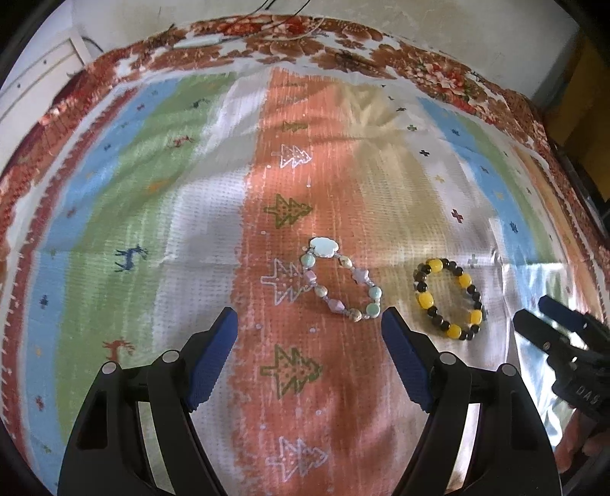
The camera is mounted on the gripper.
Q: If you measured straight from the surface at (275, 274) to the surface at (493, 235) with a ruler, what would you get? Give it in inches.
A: Straight line: 10.5 in.
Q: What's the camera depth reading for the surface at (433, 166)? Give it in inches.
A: About 10.7 in.
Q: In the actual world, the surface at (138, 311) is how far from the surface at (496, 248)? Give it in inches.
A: Roughly 14.8 in.
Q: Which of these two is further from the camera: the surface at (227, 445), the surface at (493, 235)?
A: The surface at (493, 235) sits farther back.
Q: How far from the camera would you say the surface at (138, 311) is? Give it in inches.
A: Roughly 5.7 in.
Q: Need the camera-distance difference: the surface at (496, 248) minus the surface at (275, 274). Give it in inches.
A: by 1.6 in
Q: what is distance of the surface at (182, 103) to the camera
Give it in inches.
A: It's roughly 10.7 in from the lens.
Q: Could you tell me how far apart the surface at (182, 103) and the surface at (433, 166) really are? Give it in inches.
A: Somewhere around 15.1 in.
